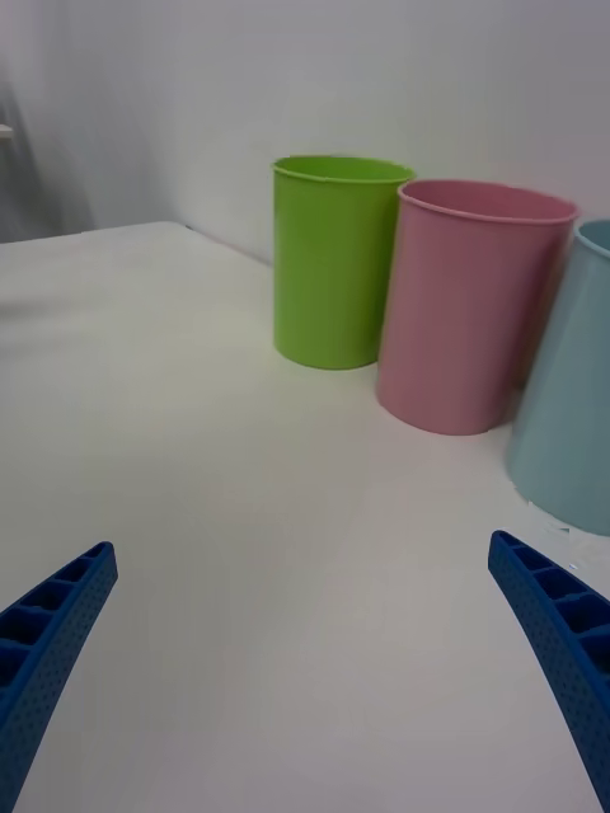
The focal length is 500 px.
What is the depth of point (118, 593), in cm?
35.1
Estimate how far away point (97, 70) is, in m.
1.112
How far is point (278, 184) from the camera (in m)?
0.534
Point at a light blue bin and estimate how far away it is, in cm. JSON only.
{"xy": [577, 408], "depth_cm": 38.6}
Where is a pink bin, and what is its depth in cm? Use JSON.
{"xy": [469, 313], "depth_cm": 45.0}
